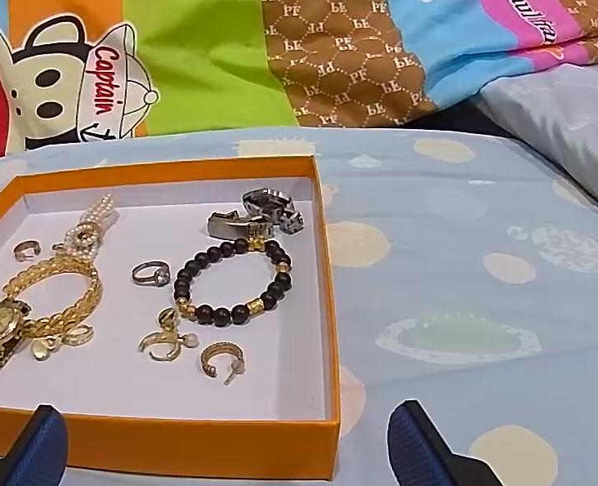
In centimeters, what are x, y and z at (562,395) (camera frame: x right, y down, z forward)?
(11.1, 6.0, 18.3)

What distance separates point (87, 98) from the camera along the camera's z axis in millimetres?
476

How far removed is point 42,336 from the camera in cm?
21.6

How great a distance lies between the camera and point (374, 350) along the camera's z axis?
0.211 m

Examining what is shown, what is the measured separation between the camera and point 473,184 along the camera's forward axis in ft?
1.139

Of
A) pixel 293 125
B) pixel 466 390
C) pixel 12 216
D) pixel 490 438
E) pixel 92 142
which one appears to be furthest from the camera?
pixel 293 125

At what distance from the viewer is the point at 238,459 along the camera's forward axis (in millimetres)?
148

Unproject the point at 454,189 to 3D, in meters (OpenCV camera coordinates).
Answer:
(0.108, -0.038, 0.340)

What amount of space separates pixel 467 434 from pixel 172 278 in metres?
0.164

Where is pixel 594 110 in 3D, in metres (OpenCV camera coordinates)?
(0.269, -0.122, 0.391)

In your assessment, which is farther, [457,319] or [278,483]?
[457,319]

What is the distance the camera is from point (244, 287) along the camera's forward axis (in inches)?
9.84

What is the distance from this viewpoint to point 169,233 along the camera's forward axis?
11.63 inches

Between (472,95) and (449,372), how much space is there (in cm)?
35.4

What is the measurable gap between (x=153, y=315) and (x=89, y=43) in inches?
15.33

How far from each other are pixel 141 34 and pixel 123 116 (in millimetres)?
93

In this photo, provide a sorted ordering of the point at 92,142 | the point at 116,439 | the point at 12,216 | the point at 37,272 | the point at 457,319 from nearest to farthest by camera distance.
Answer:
the point at 116,439 < the point at 457,319 < the point at 37,272 < the point at 12,216 < the point at 92,142

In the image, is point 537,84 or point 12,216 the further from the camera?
point 537,84

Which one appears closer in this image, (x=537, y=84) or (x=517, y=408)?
(x=517, y=408)

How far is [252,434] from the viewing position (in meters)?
0.141

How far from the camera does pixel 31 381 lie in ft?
0.633

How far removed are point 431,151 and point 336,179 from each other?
0.328 ft

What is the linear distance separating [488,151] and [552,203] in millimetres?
97
